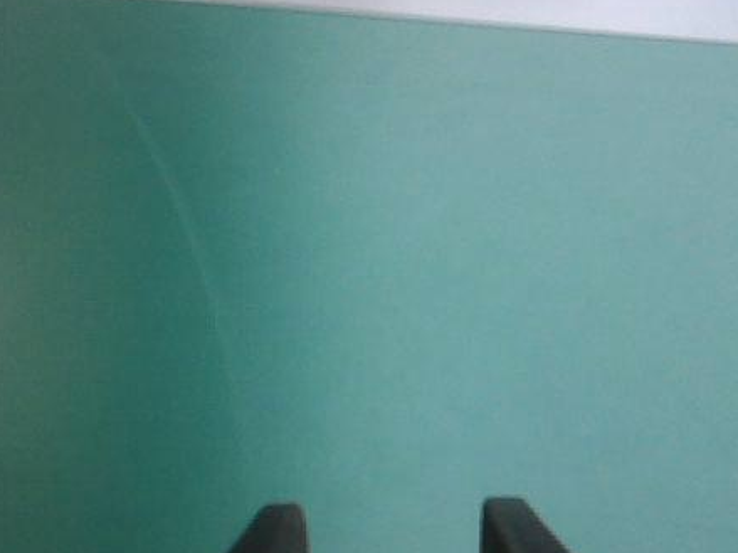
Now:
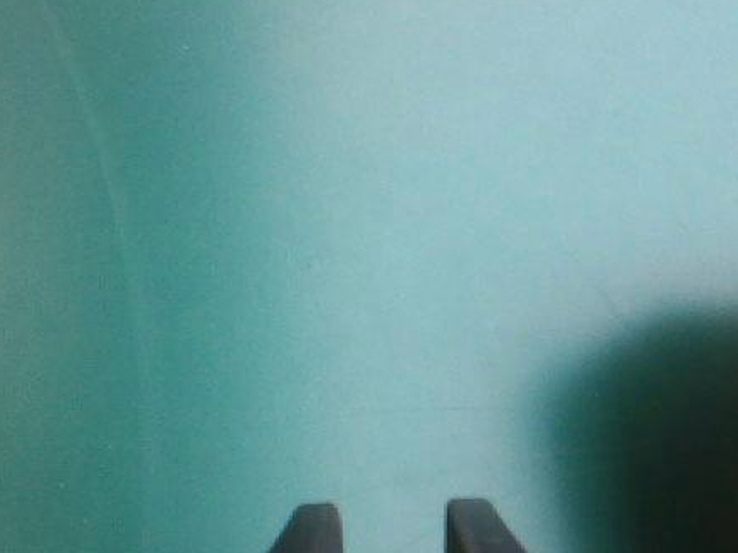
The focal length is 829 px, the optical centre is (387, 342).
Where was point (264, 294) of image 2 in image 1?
[359, 409]
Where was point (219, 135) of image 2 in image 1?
[310, 252]
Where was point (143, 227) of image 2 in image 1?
[242, 344]
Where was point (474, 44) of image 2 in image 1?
[547, 159]
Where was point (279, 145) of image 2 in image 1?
[367, 261]
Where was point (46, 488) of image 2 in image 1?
out of view
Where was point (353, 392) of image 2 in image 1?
[449, 507]
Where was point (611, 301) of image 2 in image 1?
[694, 412]
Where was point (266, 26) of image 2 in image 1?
[350, 146]
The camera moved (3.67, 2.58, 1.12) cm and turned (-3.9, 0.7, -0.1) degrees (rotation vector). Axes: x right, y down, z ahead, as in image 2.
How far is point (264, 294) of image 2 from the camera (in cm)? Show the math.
In image 1: (359, 409)
Lens distortion: small
Corrected for the turn = (359, 409) rotated by (3.9, -0.7, 0.1) degrees = (349, 352)
Disparity in x = 349 - 264 = 85 px
Pixels from centre = 349 - 387 = -38 px
Depth = (focal length * move right - pixels from centre * move ahead) / disparity = (829 * 3.67 - (-38) * 1.12) / 85 = (3042.43 - (-42.56)) / 85 = 3084.99 / 85 = 36.3 cm
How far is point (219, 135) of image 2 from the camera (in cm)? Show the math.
In image 1: (310, 252)
Lens distortion: small
Corrected for the turn = (310, 252) rotated by (3.9, -0.7, 0.1) degrees = (299, 194)
Disparity in x = 299 - 219 = 80 px
Pixels from centre = 299 - 387 = -88 px
Depth = (focal length * move right - pixels from centre * move ahead) / disparity = (829 * 3.67 - (-88) * 1.12) / 80 = (3042.43 - (-98.56)) / 80 = 3140.99 / 80 = 39.3 cm
